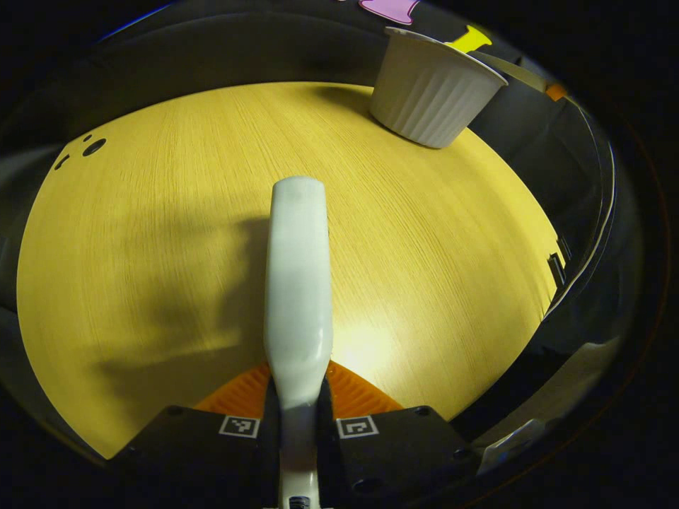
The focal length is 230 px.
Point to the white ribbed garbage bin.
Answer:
(433, 92)

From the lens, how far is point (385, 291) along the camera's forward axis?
0.196 metres

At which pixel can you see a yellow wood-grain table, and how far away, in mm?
(139, 233), 142 mm

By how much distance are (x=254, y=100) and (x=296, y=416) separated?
428 mm

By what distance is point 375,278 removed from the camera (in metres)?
0.198

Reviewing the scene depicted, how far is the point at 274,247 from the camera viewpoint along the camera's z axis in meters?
0.122

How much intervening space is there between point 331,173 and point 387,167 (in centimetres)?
8.4

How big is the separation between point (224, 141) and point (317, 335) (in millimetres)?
252

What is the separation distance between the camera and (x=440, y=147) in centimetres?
33.4

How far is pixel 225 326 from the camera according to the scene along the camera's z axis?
0.144 meters

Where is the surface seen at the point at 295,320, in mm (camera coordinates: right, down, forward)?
(-21, 37, 104)

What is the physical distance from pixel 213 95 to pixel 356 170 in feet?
0.988

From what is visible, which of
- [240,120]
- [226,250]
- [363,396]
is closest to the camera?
[363,396]

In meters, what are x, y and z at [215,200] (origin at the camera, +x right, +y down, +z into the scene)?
(-0.110, -0.058, 0.178)

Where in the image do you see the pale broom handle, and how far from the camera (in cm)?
[298, 283], 11.3 cm

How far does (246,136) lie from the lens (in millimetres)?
219

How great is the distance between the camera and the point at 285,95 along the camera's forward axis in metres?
0.290

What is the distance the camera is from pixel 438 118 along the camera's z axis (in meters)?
0.265

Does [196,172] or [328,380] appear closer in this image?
[328,380]

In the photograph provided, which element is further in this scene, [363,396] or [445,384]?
[445,384]
